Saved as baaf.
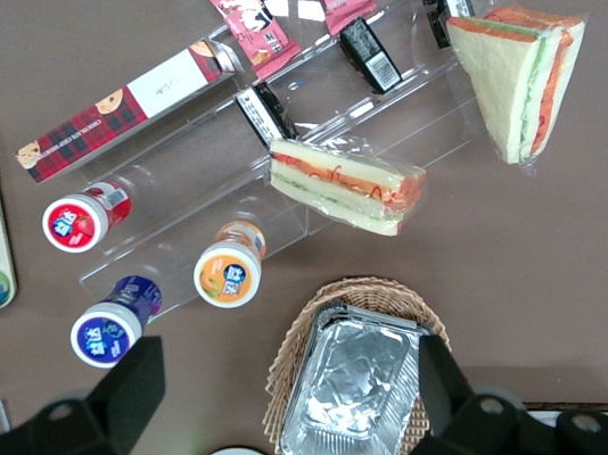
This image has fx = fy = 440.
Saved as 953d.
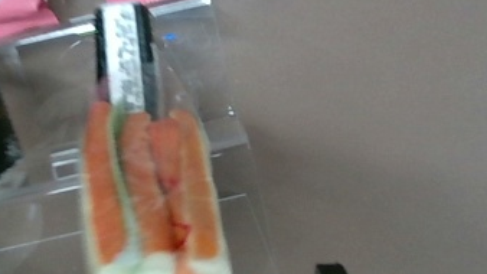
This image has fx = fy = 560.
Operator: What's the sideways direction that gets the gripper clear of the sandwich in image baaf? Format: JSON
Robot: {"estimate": "left"}
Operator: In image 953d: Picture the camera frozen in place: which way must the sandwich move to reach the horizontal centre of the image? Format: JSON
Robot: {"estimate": "right"}
